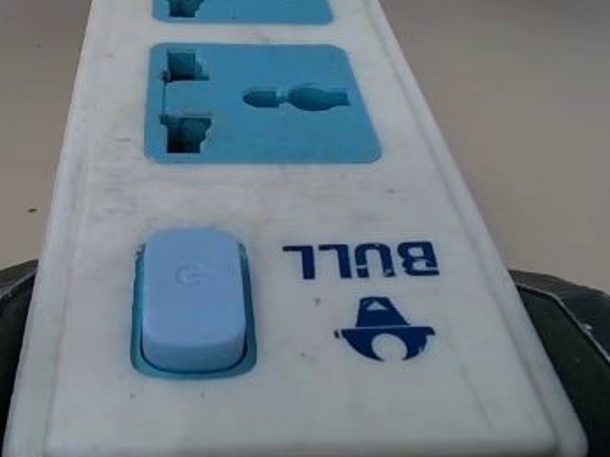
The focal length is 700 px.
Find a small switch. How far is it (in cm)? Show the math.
Location: (192, 294)
Edge pixels: (141, 300), (245, 300)
Size in the image = 245 − 141 = 104 px
True size ≈ 1.0 cm
Distance from the camera = focal length × true size / size in the image = 700 × 1.0 / 104 = 6.7 cm
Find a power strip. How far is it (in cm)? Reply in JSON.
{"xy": [287, 375], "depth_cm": 6.6}
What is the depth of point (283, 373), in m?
0.066
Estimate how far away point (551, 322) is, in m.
0.073
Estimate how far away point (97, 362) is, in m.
0.067
